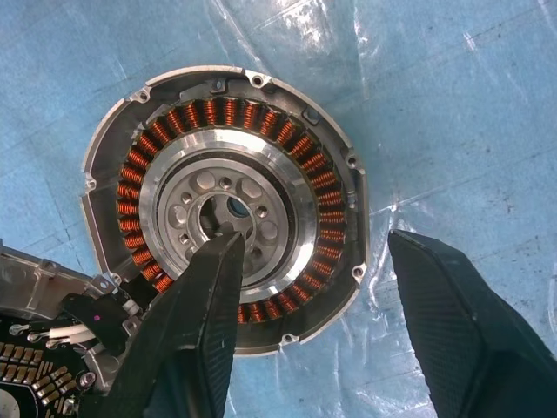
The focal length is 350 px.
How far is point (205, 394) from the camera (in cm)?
6.5
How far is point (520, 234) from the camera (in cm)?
12.7
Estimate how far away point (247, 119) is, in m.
0.108
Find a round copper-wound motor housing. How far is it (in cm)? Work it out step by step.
Position in the image: (215, 150)
Edge pixels: (100, 123), (361, 277)
Size in the image = sqrt((361 - 100)^2 + (277 - 123)^2) = 303 px
Physical size ≈ 9.7 cm
Distance from the camera = focal length * physical size / size in the image = 350 * 9.7 / 303 = 11.2 cm
